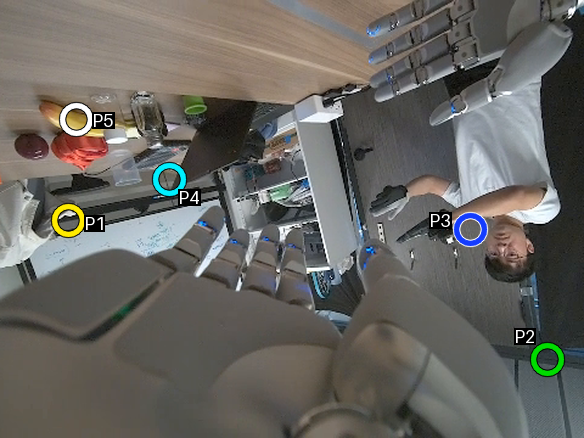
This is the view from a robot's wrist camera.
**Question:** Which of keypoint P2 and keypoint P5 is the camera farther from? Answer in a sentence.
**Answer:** Keypoint P2 is further.

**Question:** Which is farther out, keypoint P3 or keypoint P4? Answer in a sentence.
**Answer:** My answer is keypoint P4.

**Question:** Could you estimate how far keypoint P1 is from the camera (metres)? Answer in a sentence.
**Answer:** I'd estimate 1.55 meters.

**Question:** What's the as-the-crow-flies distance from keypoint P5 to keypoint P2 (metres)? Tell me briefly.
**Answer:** Somewhere around 2.24 meters.

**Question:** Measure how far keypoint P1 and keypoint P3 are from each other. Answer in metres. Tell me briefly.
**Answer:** About 2.27 meters apart.

